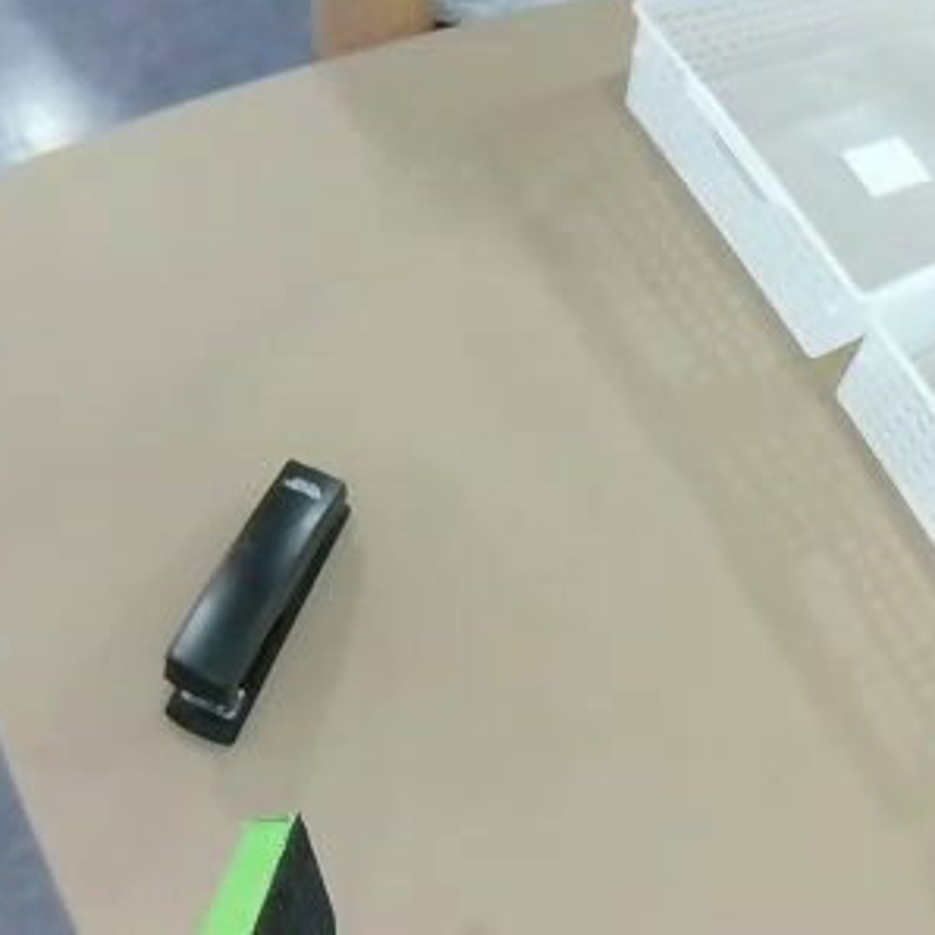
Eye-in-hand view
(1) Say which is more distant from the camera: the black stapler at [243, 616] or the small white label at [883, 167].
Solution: small white label
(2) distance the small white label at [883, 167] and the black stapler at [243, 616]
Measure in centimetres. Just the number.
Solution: 46.7
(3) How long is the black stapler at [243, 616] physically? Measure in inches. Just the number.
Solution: 4.7
